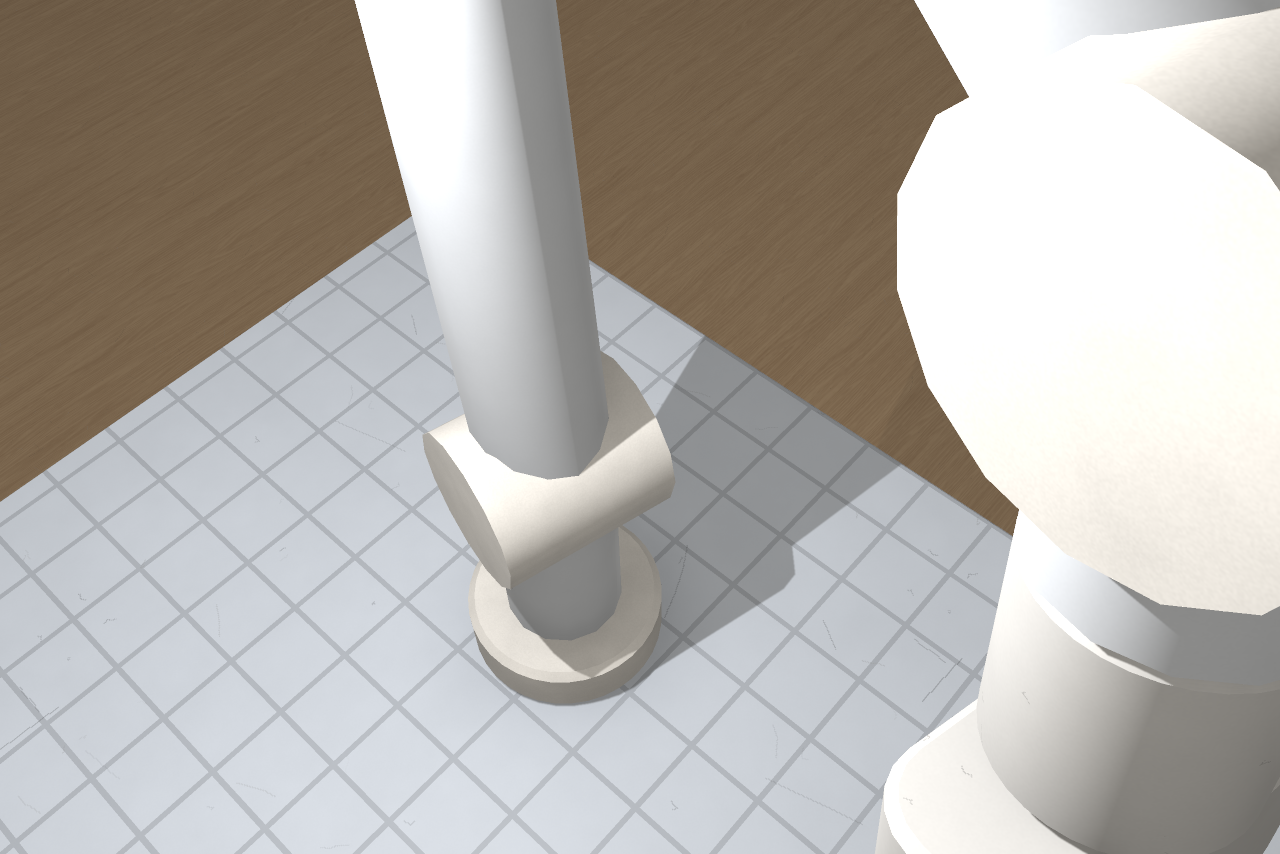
Q: Does the surface at <607, 433> appear deeper in the image than the surface at <651, 717>? True or false?
A: false
Q: What's the range from the camera to the surface at <591, 564> in centimeters?
A: 57.2 centimetres
Q: Estimate how far the surface at <607, 433> lies from the surface at <591, 564> in the physical scene. In centimeters, please.
A: 8.5 centimetres
Q: Straight-line distance, the surface at <1182, 805> to the surface at <651, 717> in centimeters?
A: 43.1 centimetres
Q: Give me the direct distance from the surface at <610, 566> to the surface at <792, 67>. In centimeters, please.
A: 172.6 centimetres
Q: What depth does the camera see the surface at <792, 67> at in centimeters?
A: 213.1 centimetres
